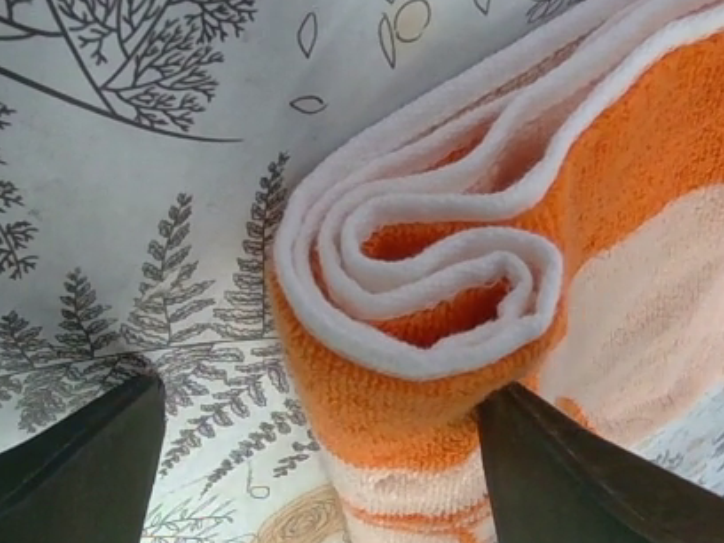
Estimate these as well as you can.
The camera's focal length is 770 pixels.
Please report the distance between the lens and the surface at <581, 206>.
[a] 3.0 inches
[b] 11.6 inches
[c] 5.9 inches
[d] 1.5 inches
[c] 5.9 inches
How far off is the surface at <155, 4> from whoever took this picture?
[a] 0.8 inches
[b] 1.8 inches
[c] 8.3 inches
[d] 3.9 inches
[d] 3.9 inches
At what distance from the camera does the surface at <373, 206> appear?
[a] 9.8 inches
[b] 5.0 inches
[b] 5.0 inches
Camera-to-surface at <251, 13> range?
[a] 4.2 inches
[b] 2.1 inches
[a] 4.2 inches
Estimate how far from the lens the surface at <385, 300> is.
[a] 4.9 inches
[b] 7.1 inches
[a] 4.9 inches
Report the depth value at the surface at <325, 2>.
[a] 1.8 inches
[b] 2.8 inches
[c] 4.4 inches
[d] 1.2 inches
[c] 4.4 inches
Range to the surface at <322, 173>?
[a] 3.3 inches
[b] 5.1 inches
[b] 5.1 inches
